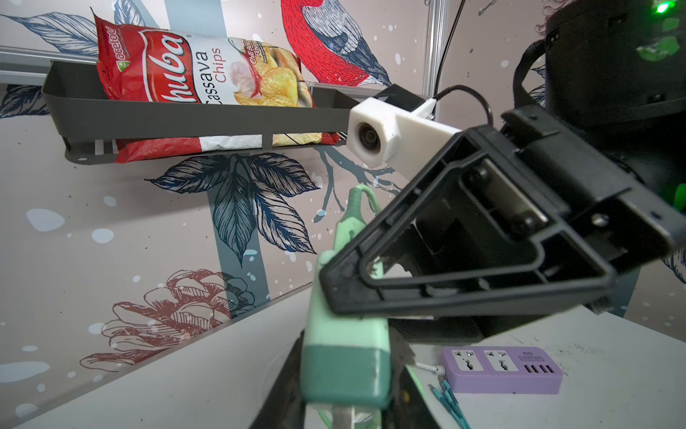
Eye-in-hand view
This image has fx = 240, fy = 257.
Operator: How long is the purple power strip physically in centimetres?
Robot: 16.3
